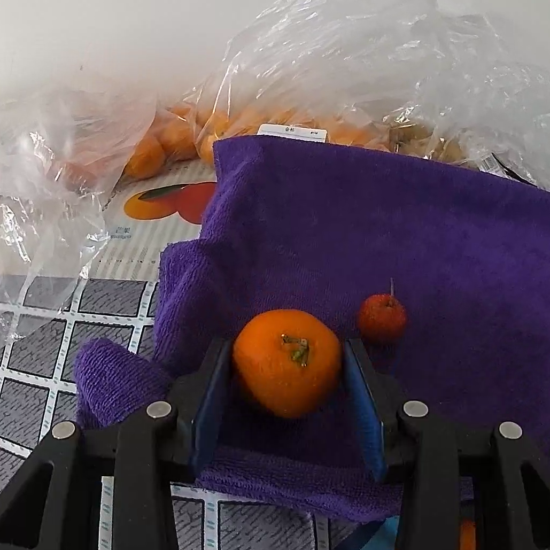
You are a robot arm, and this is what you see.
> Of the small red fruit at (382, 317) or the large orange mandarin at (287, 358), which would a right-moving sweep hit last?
the small red fruit
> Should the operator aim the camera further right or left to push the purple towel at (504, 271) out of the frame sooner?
left
